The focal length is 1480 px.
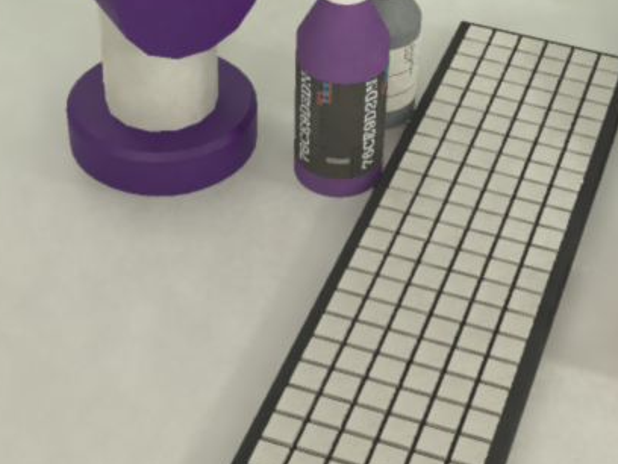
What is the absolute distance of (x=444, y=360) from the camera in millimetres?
802

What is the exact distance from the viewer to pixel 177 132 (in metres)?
0.914

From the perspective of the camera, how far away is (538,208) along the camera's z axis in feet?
2.935

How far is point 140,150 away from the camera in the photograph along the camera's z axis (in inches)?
35.44

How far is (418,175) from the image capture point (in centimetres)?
91.6

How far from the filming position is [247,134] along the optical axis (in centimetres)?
92.9

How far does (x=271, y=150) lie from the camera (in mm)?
957

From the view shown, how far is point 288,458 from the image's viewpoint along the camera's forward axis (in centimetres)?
75.6

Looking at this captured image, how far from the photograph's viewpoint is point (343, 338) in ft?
2.671
